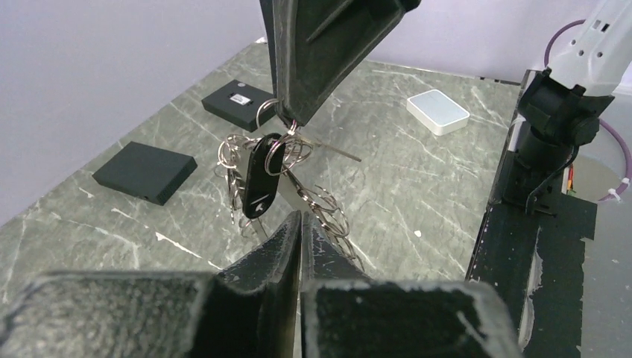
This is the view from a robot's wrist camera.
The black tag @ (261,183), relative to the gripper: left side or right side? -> Should be left.
